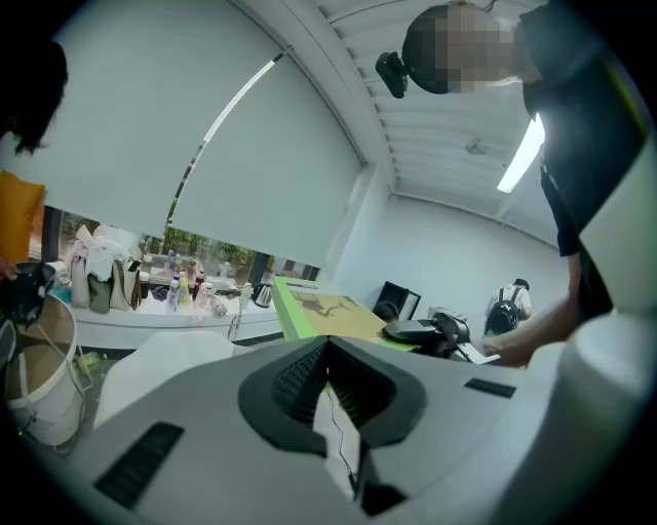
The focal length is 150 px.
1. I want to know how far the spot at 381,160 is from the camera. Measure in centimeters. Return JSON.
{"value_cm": 203.5}
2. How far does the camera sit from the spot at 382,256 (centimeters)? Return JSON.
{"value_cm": 292.2}
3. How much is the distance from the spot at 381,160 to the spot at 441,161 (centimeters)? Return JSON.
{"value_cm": 93.9}
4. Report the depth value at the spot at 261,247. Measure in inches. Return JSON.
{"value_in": 51.8}
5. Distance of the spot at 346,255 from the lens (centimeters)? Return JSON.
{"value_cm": 225.3}
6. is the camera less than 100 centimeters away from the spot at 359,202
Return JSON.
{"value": false}
